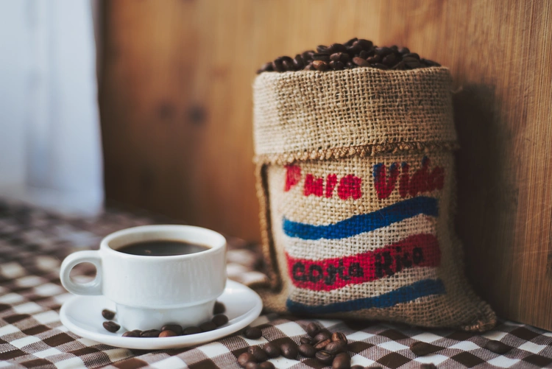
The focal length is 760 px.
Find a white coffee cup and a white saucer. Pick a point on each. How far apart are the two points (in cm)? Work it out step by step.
White coffee cup: at (155, 277), depth ≈ 45.6 cm
White saucer: at (93, 320), depth ≈ 48.7 cm
Difference in the image plane ≈ 5.5 cm
Depth difference = 48.7 - 45.6 = 3.1 cm
Total distance = sqrt(difference in the image plane^2 + depth difference^2) = sqrt(5.5^2 + 3.1^2) = 6.3 cm
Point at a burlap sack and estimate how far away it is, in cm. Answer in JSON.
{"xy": [362, 198], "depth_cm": 47.6}
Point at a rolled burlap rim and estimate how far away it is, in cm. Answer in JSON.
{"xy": [344, 122], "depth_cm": 47.5}
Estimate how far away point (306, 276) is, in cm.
50.1
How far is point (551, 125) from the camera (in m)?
0.478
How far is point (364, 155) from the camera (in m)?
0.473
